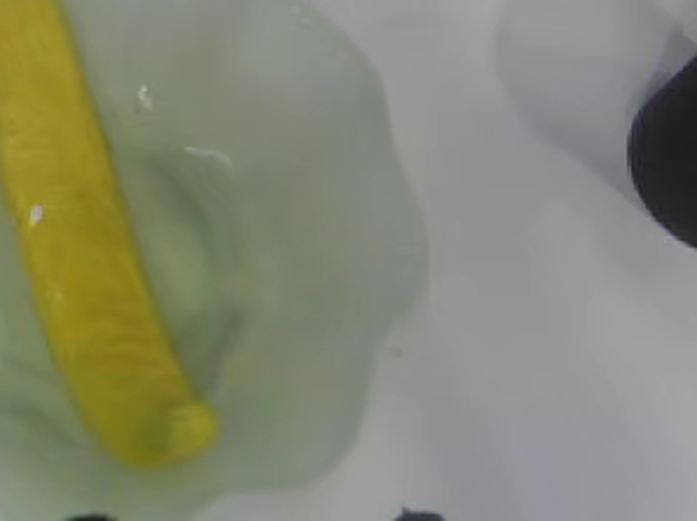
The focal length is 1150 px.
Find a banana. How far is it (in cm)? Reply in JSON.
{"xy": [143, 410], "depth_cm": 33.6}
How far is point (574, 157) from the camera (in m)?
0.460
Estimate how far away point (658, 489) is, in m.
0.418
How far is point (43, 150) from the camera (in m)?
0.378
